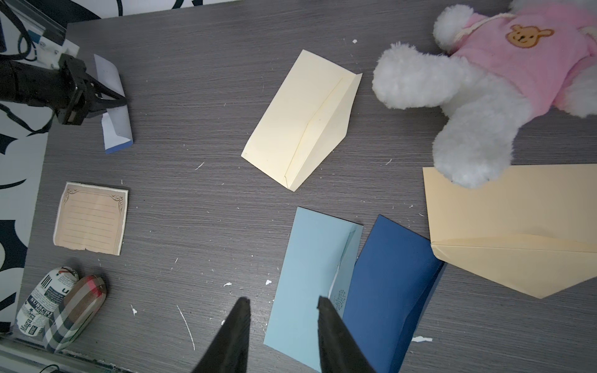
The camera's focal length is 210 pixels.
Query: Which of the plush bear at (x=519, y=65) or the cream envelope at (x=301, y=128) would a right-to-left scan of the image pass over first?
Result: the plush bear
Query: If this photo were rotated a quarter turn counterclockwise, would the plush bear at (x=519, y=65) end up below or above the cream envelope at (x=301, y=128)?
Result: above
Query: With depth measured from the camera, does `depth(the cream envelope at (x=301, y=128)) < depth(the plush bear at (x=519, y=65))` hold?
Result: no
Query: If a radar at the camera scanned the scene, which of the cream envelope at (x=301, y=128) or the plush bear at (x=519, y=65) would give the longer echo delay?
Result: the cream envelope
